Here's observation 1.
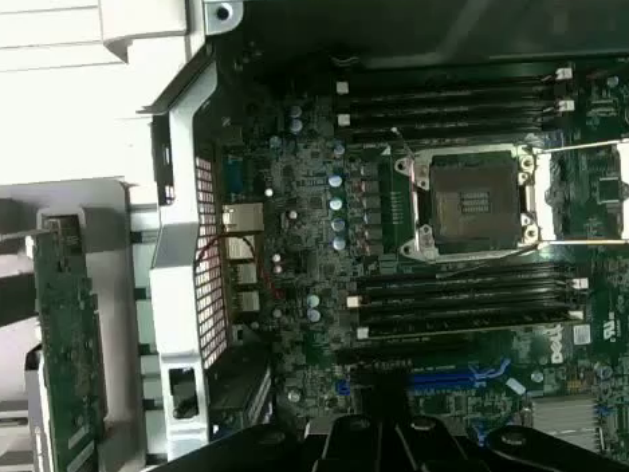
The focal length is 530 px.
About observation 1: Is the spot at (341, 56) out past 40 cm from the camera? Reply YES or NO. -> NO
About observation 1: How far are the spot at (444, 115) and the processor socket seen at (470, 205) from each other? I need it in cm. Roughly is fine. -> I'd say 6 cm.
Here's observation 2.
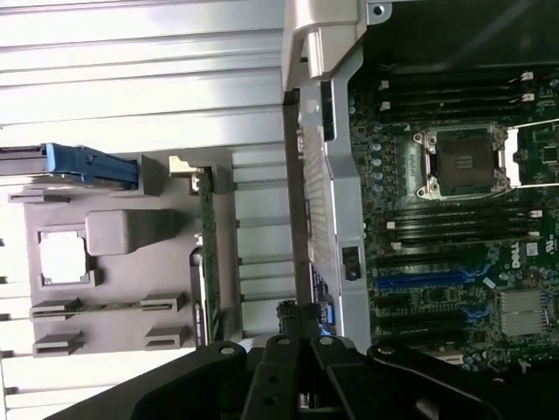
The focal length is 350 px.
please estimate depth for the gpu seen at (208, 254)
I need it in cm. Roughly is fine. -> I'd estimate 29 cm.
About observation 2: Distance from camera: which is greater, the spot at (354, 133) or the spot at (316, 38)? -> I'd go with the spot at (354, 133).
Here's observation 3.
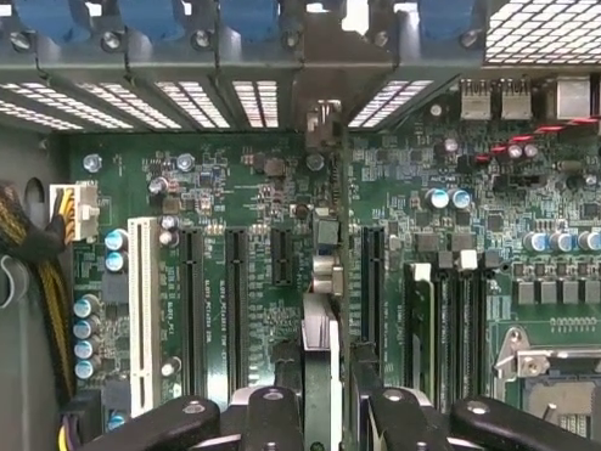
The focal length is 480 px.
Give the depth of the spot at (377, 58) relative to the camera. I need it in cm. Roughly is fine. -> The camera is 11 cm from the spot at (377, 58).
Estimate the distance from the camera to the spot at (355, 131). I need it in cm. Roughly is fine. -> Approximately 22 cm.
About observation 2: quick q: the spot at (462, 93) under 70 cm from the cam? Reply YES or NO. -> YES
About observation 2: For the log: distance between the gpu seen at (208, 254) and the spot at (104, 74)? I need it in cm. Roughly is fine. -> Around 23 cm, point to point.
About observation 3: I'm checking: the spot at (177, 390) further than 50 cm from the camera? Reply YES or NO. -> NO
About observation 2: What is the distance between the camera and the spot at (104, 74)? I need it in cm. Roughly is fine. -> Looks like 36 cm.
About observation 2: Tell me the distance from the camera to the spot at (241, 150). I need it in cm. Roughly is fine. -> About 36 cm.
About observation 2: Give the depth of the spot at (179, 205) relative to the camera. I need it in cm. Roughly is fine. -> 36 cm, roughly.
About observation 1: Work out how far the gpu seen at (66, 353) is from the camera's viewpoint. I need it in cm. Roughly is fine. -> About 32 cm.
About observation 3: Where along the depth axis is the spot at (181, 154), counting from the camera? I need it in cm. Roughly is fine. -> I'd estimate 21 cm.
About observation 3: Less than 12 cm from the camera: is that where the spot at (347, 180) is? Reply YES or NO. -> NO
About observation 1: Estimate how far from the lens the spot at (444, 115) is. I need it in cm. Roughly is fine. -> That's 34 cm.
